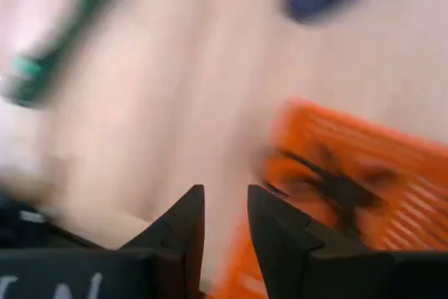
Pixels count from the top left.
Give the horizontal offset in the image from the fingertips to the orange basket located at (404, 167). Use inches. right by 4.6 in
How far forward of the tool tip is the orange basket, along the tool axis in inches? 2.3 in
